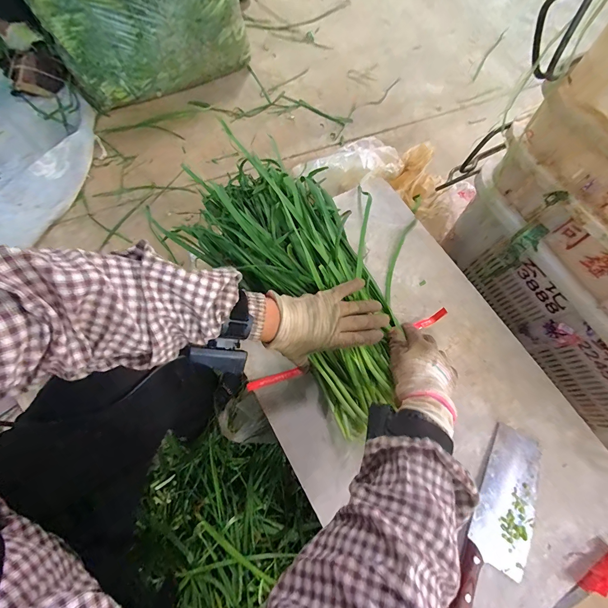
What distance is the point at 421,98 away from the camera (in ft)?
3.71

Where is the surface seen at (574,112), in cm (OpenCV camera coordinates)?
(35.9, -25.4, 41.4)

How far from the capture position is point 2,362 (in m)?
0.22

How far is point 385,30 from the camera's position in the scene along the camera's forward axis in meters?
1.28

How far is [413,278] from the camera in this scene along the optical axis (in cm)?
56.3

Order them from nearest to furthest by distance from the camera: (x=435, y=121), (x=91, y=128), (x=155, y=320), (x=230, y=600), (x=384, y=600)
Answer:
1. (x=384, y=600)
2. (x=155, y=320)
3. (x=230, y=600)
4. (x=91, y=128)
5. (x=435, y=121)

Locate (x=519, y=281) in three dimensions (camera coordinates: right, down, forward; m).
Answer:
(0.432, -0.045, 0.627)

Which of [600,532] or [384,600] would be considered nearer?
[384,600]

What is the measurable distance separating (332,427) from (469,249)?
0.51 metres

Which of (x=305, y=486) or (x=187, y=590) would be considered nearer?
(x=305, y=486)

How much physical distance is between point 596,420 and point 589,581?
1.071ft

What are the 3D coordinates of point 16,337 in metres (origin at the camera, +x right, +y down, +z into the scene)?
(-0.204, 0.024, 0.221)

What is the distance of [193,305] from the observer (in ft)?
1.00

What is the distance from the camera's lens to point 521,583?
1.335ft

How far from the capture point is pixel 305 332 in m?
0.41

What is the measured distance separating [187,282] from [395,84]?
51.59 inches

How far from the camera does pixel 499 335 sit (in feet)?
1.74

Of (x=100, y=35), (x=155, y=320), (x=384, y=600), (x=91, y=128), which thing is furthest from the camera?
(x=91, y=128)

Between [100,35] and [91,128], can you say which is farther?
[91,128]

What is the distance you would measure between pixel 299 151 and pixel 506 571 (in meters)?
1.14

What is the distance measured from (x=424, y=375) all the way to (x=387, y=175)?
1.859 ft

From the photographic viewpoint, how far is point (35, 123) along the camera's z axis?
1099 mm

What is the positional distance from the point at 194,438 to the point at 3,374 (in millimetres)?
472
